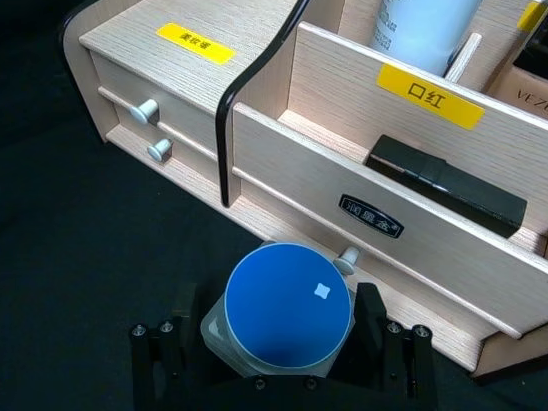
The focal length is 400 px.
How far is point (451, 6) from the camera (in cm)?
17.0
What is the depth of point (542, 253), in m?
0.194
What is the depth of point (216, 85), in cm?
20.5
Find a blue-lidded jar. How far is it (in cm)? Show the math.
Position in the image: (289, 296)
Edges: (227, 281), (339, 350)
Span in pixels = √((339 - 227)² + (350 - 281)²) = 132 px
Actual span ≈ 5.3 cm
Distance = focal length · actual span / span in pixels = 400 · 5.3 / 132 = 16.1 cm
